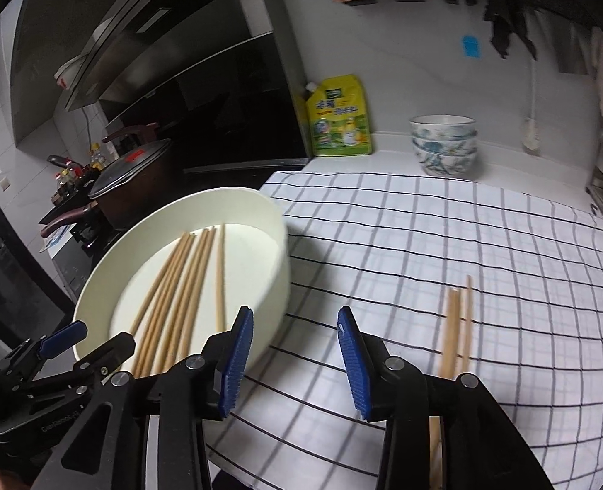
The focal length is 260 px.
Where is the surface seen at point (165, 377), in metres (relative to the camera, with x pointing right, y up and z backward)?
(-0.042, -0.041, -0.064)

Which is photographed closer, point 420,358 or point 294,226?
point 420,358

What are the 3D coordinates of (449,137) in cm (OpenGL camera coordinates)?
(21.9, 16.2, -30.8)

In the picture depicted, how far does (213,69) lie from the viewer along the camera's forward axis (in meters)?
0.444

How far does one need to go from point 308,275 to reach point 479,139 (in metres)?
0.437

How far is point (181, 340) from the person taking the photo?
0.226 metres

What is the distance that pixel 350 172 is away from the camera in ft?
1.489

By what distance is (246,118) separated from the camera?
1.691 ft

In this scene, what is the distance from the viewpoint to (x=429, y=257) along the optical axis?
0.269m

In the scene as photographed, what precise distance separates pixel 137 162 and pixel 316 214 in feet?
0.993

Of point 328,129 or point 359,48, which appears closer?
point 359,48

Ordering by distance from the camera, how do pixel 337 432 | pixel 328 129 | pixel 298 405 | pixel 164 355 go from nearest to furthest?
pixel 337 432, pixel 298 405, pixel 164 355, pixel 328 129

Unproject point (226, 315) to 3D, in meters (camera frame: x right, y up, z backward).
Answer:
(-0.076, -0.071, -0.242)

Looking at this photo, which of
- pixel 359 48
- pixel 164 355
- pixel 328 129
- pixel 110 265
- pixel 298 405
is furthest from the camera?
pixel 328 129

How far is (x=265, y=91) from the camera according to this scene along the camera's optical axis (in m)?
0.448

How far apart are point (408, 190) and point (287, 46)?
1.193ft

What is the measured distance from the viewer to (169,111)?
57.9 cm

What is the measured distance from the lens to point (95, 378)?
0.302 ft

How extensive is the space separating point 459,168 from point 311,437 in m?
0.410

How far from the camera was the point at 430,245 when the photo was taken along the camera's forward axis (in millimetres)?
281

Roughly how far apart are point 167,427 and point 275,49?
1.732ft

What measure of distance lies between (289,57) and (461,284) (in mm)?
489

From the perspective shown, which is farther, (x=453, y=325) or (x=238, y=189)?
(x=238, y=189)
